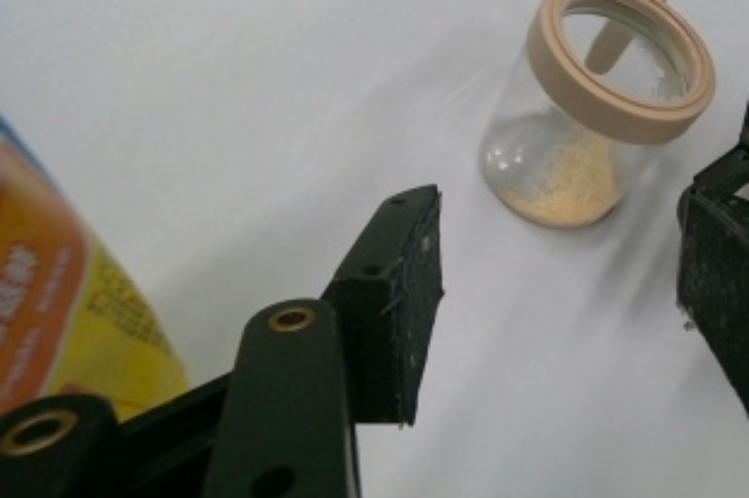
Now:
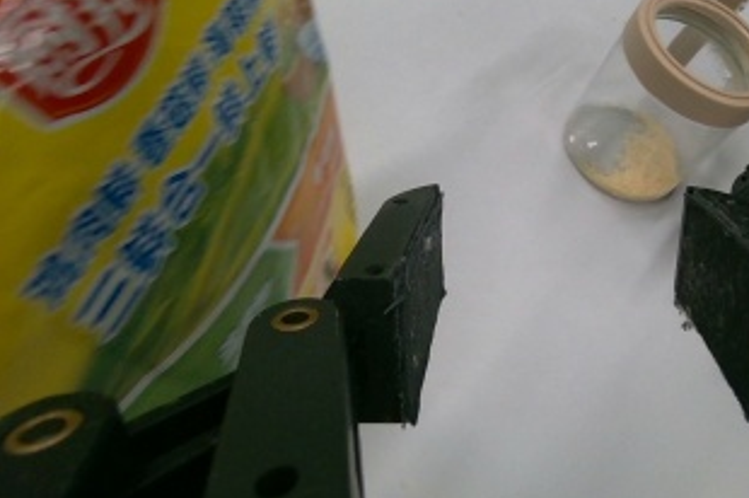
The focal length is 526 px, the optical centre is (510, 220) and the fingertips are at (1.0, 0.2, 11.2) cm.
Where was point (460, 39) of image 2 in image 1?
[353, 49]
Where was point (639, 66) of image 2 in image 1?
[546, 79]
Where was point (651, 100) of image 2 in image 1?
[566, 117]
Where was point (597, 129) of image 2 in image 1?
[520, 144]
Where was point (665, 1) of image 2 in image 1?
out of view
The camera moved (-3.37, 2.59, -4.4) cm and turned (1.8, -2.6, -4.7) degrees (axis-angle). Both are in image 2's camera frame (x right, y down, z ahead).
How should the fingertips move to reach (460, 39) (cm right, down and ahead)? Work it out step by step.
Same point in image 1: (353, 49)
Lens distortion: small
With the camera's turn undone = (353, 49) rotated by (-1.8, 2.6, 4.7) degrees = (394, 58)
Parallax in x = 394 - 460 = -66 px
Pixels from centre = 394 - 510 = -116 px
Depth = (focal length × move right - pixels from centre × move ahead) / parallax = (526 × (-3.37) - (-116) × (-4.4)) / (-66) = (-1772.62 - 510.4) / (-66) = -2283.02 / (-66) = 34.6 cm
Right of the camera = (x - centre x) × depth / focal length = (460 - 510) × 34.6 / 526 = -3.3 cm
Down from the camera = (y - centre y) × depth / focal length = (39 - 220) × 34.6 / 526 = -11.9 cm
From the fingertips = (right, down, depth) - fingertips = (-3.3, -11.9, 34.6) - (1.0, 0.2, 11.2) = (-4.3, -12.1, 23.4) cm
Is that point where the fingertips would close? no
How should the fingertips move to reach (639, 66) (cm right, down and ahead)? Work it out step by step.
Same point in image 1: (546, 79)
Lens distortion: small
With the camera's turn undone = (546, 79) rotated by (-1.8, 2.6, 4.7) degrees = (580, 100)
Parallax in x = 580 - 639 = -59 px
Pixels from centre = 580 - 510 = 70 px
Depth = (focal length × move right - pixels from centre × move ahead) / parallax = (526 × (-3.37) - 70 × (-4.4)) / (-59) = (-1772.62 - (-308)) / (-59) = -1464.62 / (-59) = 24.8 cm
Right of the camera = (x - centre x) × depth / focal length = (639 - 510) × 24.8 / 526 = 6.1 cm
Down from the camera = (y - centre y) × depth / focal length = (66 - 220) × 24.8 / 526 = -7.3 cm
From the fingertips = (right, down, depth) - fingertips = (6.1, -7.3, 24.8) - (1.0, 0.2, 11.2) = (5.1, -7.5, 13.6) cm
Is that point where the fingertips would close? no
